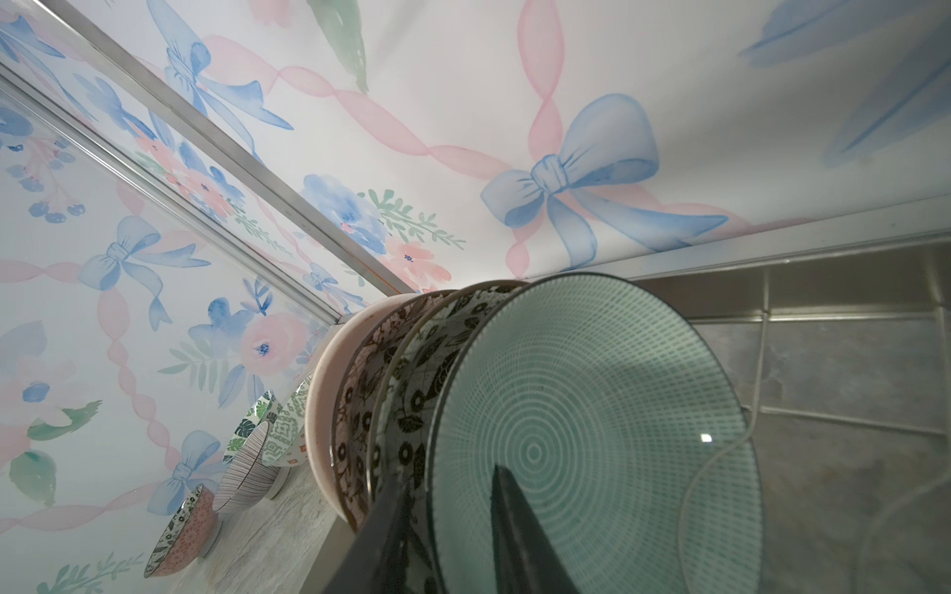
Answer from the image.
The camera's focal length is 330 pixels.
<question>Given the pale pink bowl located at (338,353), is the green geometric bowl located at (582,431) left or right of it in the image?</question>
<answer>Right</answer>
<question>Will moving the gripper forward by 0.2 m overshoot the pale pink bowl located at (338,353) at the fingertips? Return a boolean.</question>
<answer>True</answer>
